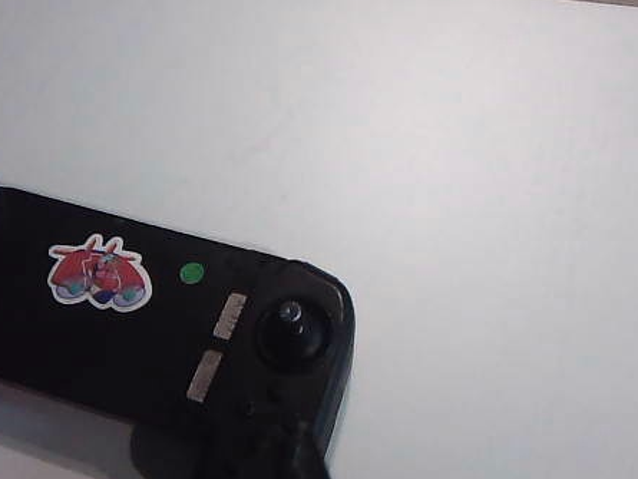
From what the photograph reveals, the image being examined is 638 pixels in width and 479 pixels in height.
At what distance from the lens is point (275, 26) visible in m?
0.36

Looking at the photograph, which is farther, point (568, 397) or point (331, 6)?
point (331, 6)

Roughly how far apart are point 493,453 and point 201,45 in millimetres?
253

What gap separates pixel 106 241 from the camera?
11.30 inches

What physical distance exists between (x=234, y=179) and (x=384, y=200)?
0.247 feet

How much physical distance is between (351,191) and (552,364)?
119 mm

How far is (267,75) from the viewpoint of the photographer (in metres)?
0.35

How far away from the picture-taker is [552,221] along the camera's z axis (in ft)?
0.97

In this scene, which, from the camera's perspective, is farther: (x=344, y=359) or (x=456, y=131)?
(x=456, y=131)

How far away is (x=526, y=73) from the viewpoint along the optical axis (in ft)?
1.08

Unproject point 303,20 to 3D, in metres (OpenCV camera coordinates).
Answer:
(-0.009, -0.121, 0.358)

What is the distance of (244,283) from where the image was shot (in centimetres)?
27.2

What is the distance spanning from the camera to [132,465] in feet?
0.91

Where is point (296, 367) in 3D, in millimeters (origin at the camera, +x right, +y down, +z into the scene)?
(-8, 47, 242)

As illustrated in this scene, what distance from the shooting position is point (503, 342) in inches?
10.93

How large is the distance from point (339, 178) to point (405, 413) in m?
0.11

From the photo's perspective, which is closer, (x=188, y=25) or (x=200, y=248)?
(x=200, y=248)

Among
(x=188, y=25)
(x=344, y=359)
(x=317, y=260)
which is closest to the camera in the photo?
(x=344, y=359)

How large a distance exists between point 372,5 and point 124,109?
5.75 inches

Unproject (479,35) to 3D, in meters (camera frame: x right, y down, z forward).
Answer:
(0.086, -0.109, 0.341)

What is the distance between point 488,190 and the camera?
30.5cm

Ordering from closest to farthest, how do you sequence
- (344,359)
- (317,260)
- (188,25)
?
(344,359) → (317,260) → (188,25)

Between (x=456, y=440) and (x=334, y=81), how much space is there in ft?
0.61
